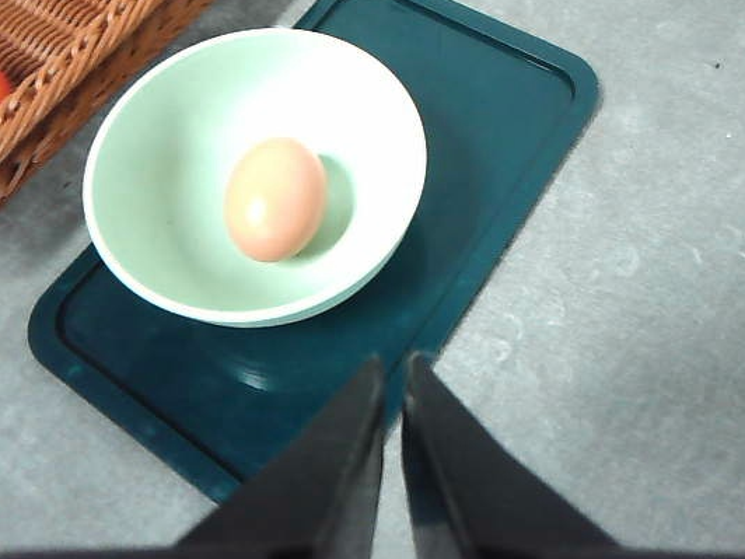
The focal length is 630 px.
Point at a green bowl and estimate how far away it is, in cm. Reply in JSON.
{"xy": [171, 159], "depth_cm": 28.2}
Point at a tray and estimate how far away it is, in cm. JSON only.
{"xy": [492, 101], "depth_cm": 32.4}
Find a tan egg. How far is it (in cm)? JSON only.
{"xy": [275, 201], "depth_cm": 26.1}
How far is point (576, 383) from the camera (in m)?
0.265
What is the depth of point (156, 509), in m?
0.250
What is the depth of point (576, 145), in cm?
31.4
